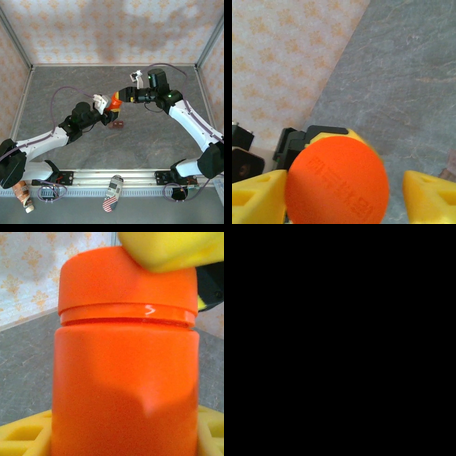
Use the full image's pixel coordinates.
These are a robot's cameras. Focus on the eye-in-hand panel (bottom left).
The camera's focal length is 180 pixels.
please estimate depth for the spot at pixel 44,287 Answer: The spot at pixel 44,287 appears at a camera distance of 59.8 cm.
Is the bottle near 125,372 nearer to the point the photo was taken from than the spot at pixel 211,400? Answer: Yes
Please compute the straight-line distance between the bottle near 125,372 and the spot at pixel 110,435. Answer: The bottle near 125,372 and the spot at pixel 110,435 are 1.9 cm apart.
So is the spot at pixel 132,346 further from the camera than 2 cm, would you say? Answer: Yes
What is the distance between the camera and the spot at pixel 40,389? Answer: In this image, the depth of the spot at pixel 40,389 is roughly 36.7 cm.
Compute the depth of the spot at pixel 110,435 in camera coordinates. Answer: In camera coordinates, the spot at pixel 110,435 has a depth of 5.2 cm.
